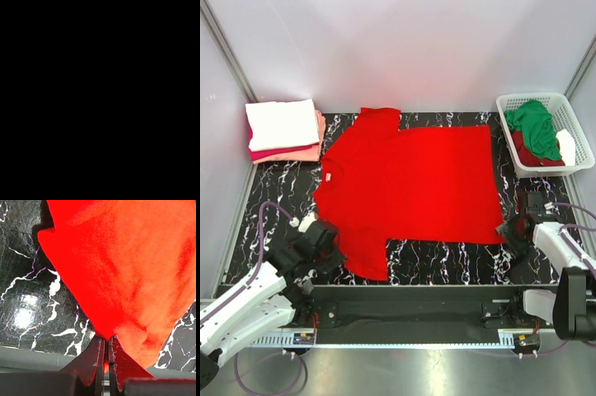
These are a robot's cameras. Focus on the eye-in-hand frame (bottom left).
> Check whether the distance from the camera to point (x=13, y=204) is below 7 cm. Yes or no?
No.
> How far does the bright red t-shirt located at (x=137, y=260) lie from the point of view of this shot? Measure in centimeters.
The bright red t-shirt located at (x=137, y=260) sits about 20.2 cm away.
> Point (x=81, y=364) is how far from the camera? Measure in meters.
It's roughly 0.091 m from the lens.
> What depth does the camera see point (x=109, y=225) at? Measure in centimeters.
About 17.9 cm from the camera.
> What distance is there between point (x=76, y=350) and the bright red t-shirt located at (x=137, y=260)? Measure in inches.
It's about 4.2 in.
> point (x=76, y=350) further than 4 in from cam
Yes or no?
Yes.
